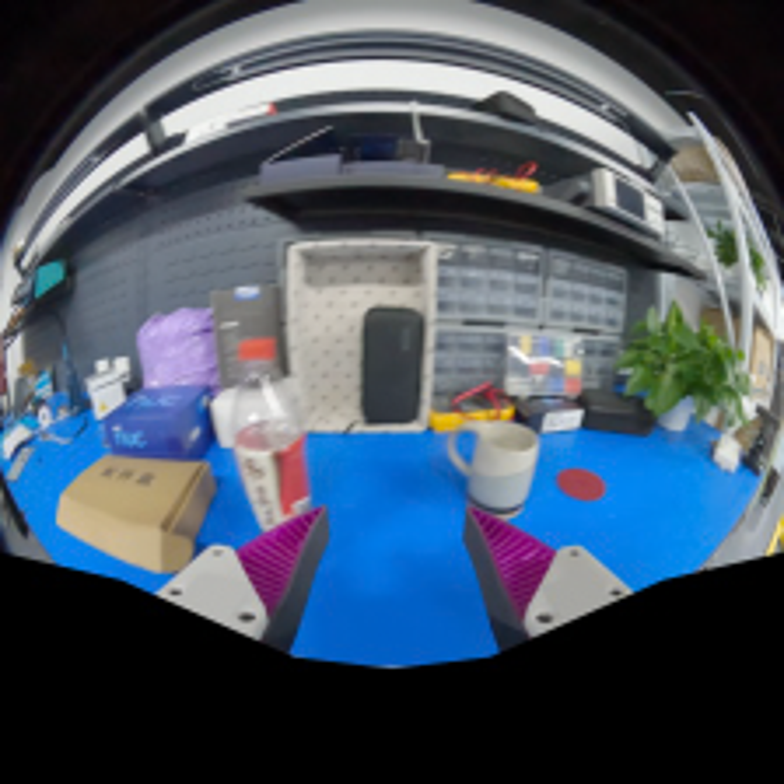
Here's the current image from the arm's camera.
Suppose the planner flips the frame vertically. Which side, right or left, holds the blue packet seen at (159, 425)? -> left
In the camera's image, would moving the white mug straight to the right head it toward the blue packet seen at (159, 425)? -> no
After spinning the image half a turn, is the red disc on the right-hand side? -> no
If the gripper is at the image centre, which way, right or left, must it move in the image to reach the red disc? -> right
